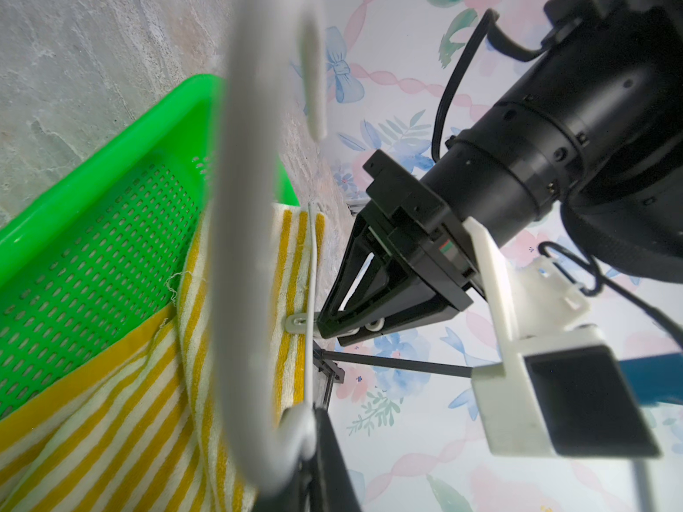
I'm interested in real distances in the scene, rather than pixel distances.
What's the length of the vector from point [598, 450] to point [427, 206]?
9.7 cm
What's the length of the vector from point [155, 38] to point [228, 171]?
30.2 cm
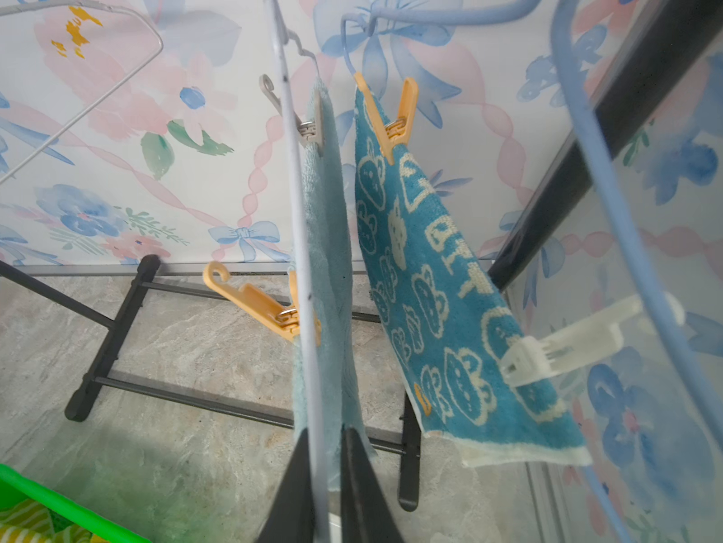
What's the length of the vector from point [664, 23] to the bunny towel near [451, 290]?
12.3 cm
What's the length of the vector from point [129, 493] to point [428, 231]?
58.8 cm
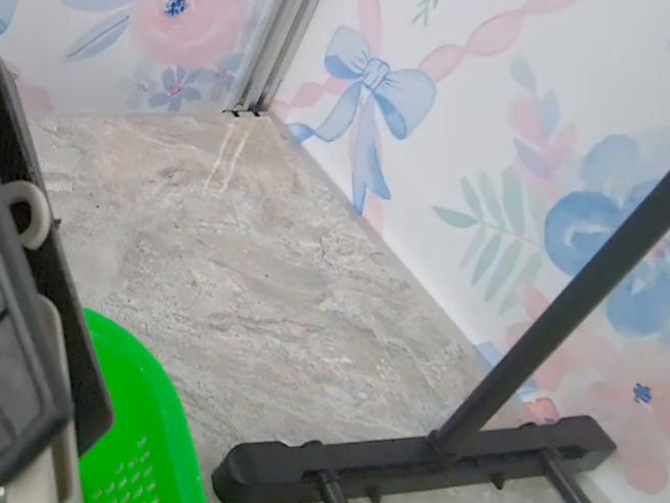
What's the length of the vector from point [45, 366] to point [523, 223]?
60.2 cm
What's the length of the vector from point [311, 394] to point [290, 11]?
42.6 cm
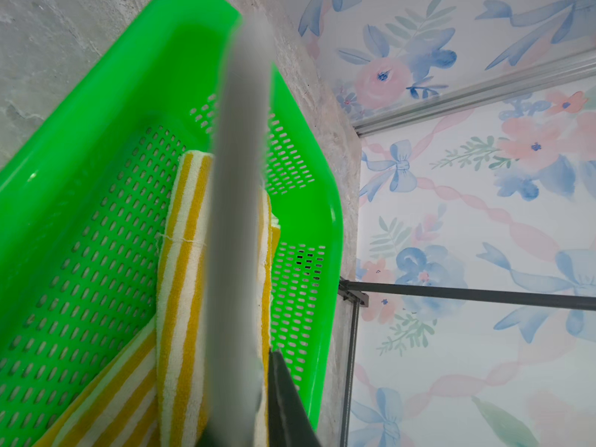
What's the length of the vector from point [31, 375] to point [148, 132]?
17.5 cm
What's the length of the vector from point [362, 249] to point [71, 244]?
63.3 cm
